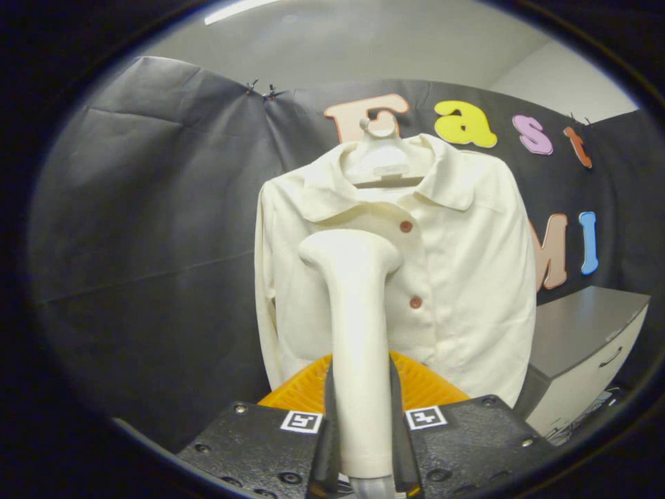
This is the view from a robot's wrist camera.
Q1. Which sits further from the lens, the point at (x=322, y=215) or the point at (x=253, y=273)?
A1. point at (x=253, y=273)

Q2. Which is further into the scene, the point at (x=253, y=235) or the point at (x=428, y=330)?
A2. point at (x=253, y=235)

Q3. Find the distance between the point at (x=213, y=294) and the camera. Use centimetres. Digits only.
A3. 41.1

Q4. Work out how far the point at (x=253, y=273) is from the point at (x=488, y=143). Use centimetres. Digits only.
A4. 85.8

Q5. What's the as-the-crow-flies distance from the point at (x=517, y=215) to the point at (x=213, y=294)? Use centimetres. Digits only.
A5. 54.8

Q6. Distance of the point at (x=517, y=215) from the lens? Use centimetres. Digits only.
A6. 22.8

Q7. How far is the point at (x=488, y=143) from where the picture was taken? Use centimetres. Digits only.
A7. 56.3

